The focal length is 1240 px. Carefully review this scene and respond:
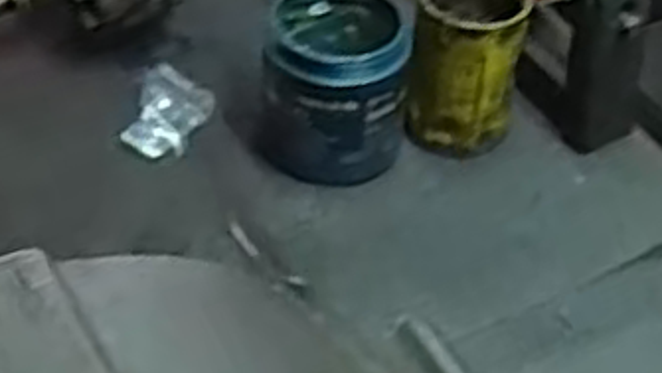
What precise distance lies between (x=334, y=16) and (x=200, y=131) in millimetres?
121

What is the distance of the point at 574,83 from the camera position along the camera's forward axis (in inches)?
32.22

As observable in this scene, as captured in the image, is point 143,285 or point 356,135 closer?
point 143,285

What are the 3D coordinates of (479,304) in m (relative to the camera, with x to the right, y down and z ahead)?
(0.092, 0.073, 0.761)

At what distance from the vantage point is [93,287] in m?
0.40

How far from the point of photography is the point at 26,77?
0.91 meters

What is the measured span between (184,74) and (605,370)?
467mm

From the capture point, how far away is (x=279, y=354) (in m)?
0.41

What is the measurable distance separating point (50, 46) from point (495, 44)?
341mm

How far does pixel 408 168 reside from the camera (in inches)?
32.98

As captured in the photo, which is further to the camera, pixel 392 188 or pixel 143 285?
pixel 392 188

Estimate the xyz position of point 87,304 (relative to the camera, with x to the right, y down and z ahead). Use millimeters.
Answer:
(-77, 38, 393)

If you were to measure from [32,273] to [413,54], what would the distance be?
1.428 feet

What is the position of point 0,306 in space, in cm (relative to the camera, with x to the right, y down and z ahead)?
(-10.2, 3.7, 38.5)

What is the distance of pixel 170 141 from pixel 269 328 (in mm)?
441

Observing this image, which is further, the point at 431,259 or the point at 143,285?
the point at 431,259

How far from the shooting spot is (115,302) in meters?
0.40

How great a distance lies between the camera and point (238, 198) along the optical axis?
81.0cm

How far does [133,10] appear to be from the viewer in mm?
887

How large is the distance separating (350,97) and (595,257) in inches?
7.45

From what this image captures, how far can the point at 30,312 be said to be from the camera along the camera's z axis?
0.39 metres
